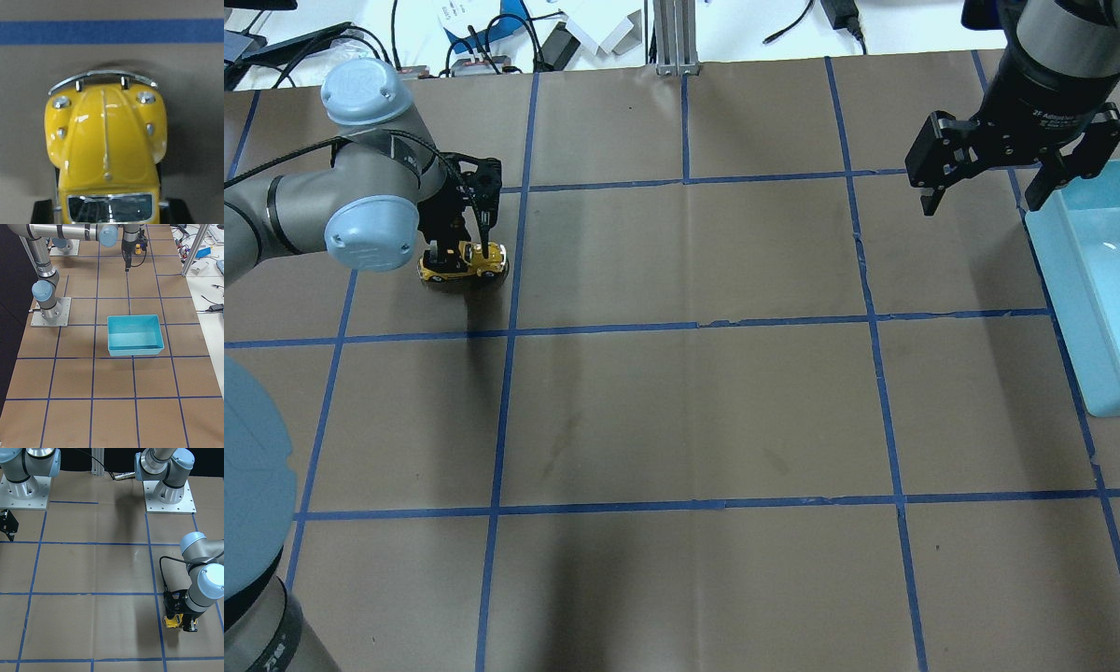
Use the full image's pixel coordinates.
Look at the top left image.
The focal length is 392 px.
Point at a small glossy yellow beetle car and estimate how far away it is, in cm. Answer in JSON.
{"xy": [104, 150], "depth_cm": 13.9}
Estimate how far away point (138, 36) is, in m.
0.165
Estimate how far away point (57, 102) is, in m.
0.151
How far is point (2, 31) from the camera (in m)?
0.167
